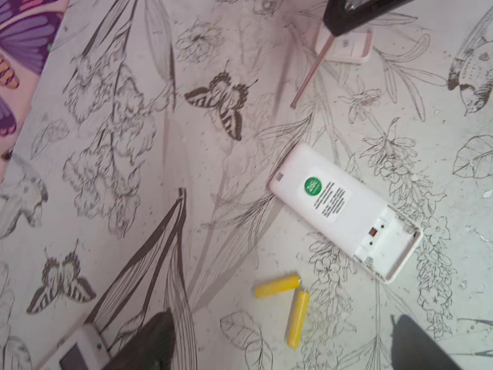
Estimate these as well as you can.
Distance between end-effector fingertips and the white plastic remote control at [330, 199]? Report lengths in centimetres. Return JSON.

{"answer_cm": 16.5}

